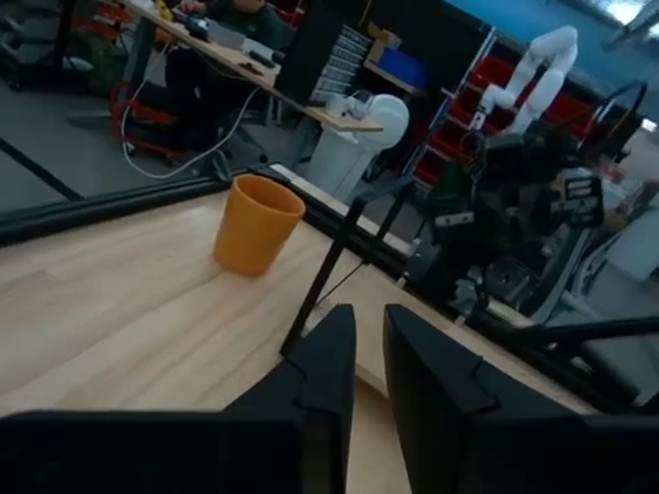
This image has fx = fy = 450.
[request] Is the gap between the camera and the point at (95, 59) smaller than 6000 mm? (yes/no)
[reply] Yes
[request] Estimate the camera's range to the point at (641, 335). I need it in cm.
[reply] 62.7 cm
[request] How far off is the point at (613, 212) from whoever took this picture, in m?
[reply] 2.125 m
